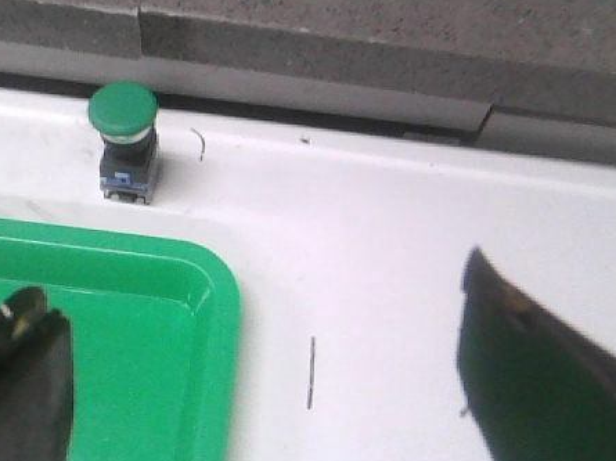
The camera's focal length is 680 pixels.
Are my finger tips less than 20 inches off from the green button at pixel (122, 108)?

yes

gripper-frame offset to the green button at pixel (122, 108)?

left: 2.9 inches, then down: 1.6 inches, then forward: 10.1 inches

